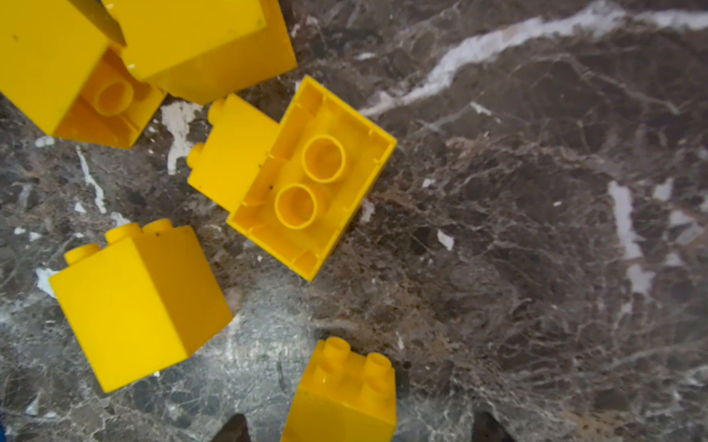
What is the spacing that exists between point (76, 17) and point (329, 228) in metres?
0.09

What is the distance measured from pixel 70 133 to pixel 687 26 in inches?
7.67

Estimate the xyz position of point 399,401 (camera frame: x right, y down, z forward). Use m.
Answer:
(0.018, 0.067, 0.129)

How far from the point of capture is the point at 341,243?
126mm

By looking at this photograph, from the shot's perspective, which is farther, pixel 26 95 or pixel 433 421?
pixel 433 421

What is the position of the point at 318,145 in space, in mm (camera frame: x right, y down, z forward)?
(-11, -21, 103)

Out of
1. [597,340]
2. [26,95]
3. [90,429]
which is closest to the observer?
[26,95]

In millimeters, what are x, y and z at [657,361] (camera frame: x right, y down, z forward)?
(111, 48, 118)

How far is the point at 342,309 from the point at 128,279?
70 millimetres

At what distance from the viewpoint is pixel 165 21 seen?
0.306 ft

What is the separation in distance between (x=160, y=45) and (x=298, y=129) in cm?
4.1

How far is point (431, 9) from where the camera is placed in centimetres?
11.5

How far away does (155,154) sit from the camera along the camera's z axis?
0.428 ft

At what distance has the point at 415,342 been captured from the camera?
12.6cm

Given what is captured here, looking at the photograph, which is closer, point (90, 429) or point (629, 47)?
point (629, 47)

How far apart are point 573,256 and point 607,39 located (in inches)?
2.65

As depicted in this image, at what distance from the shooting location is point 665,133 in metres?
0.11

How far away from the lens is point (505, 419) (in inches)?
4.94

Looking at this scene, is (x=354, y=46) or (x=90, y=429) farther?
(x=90, y=429)

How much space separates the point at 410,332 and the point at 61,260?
14.3cm

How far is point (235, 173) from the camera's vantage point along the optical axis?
11.1cm

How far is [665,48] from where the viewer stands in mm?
109

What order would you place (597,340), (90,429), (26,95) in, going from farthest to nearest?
1. (90,429)
2. (597,340)
3. (26,95)
